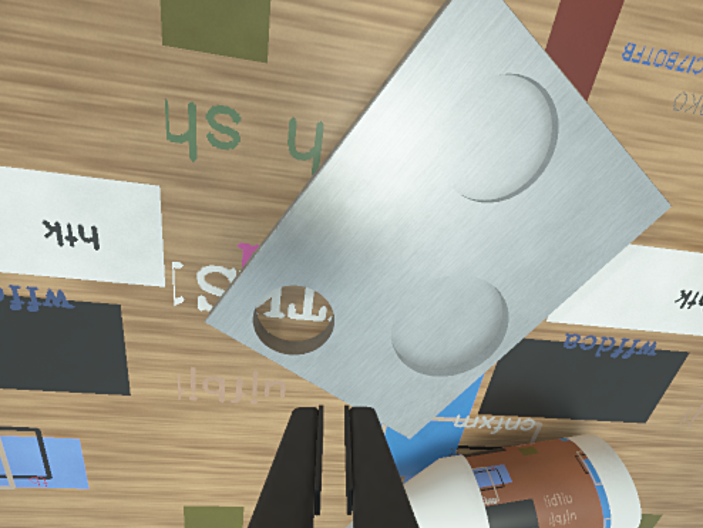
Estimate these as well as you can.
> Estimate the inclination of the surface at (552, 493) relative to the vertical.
about 36 deg
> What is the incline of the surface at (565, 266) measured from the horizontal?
about 0 deg
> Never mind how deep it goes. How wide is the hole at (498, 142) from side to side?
about 5 cm
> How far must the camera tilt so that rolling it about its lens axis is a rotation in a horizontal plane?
about 24 deg
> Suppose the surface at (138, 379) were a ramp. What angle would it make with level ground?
about 0 deg
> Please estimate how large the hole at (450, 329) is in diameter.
about 5 cm
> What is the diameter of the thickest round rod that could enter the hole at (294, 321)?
about 4 cm
